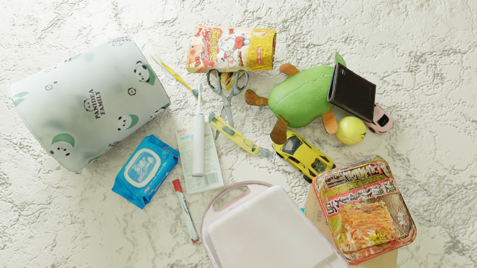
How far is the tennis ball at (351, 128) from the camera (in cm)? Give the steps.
Opposite edges: (336, 132), (366, 132)
Actual size across the line of sight: about 6.7 cm
Size in the image = 366 - 336 = 30 px
Focal length: about 340 px
Distance = focal length * actual size / size in the image = 340 * 6.7 / 30 = 75.9 cm
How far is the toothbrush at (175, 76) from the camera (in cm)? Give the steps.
Opposite edges: (149, 52), (198, 96)
Actual size across the line of sight: about 16.2 cm
Size in the image = sqrt((198 - 149)^2 + (96 - 52)^2) = 66 px
Distance = focal length * actual size / size in the image = 340 * 16.2 / 66 = 83.5 cm
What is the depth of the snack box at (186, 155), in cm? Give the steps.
Opposite edges: (192, 125), (206, 191)
Actual size across the line of sight: about 15.5 cm
Size in the image = sqrt((206 - 192)^2 + (191 - 125)^2) = 67 px
Distance = focal length * actual size / size in the image = 340 * 15.5 / 67 = 78.7 cm
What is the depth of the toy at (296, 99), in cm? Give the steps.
Opposite edges: (247, 103), (332, 104)
Actual size across the line of sight: about 19.4 cm
Size in the image = sqrt((332 - 247)^2 + (104 - 103)^2) = 85 px
Distance = focal length * actual size / size in the image = 340 * 19.4 / 85 = 77.6 cm
